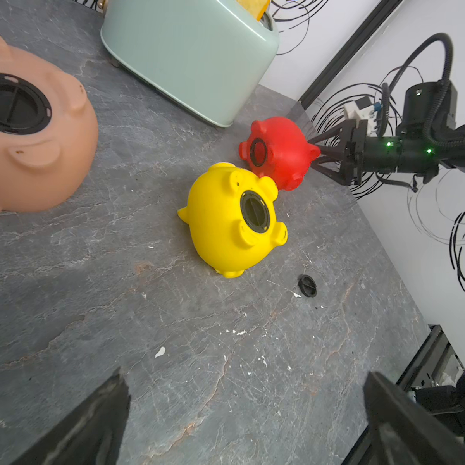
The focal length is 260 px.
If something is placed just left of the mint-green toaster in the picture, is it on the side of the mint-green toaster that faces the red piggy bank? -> no
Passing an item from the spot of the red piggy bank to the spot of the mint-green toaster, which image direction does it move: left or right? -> left
